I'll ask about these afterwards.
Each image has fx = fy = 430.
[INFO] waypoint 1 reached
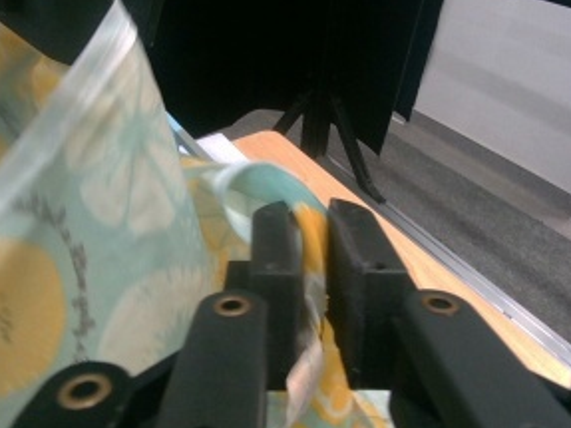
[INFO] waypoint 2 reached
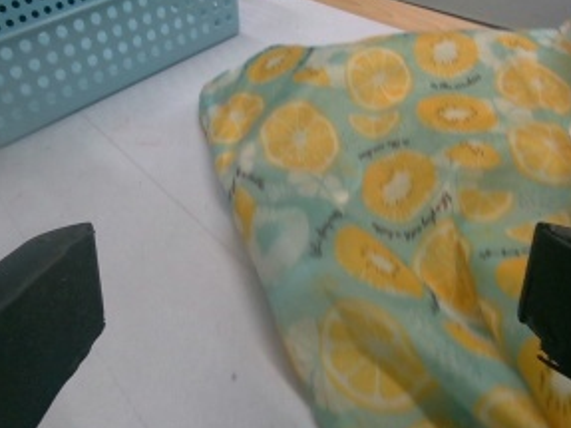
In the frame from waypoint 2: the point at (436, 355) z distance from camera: 0.17 m.
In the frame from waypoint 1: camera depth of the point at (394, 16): 1.30 m.
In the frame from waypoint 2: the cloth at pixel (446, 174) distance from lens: 0.24 m.
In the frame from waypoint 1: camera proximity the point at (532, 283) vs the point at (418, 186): The point at (532, 283).
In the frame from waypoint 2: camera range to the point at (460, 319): 0.19 m.
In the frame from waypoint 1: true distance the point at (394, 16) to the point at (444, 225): 0.70 m.
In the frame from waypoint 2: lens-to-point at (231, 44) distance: 0.45 m.
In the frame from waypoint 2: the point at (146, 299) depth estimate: 0.24 m.
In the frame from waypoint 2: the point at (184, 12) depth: 0.40 m.
